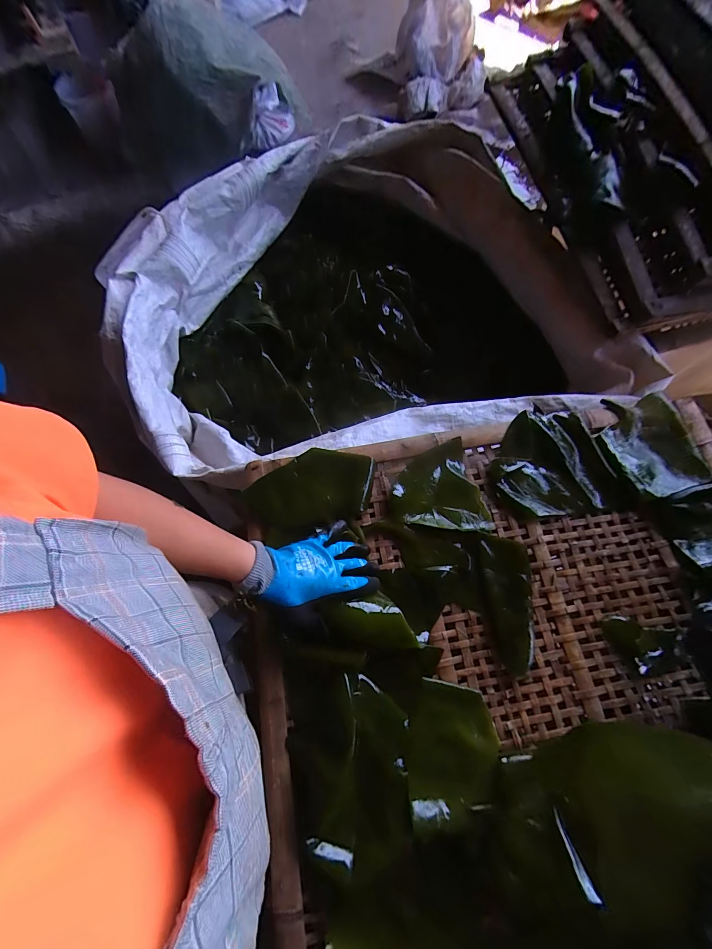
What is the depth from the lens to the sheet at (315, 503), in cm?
56.4
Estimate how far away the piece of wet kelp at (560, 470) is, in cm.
60.0
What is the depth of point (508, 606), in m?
0.507
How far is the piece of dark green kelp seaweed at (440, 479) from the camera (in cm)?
58.3
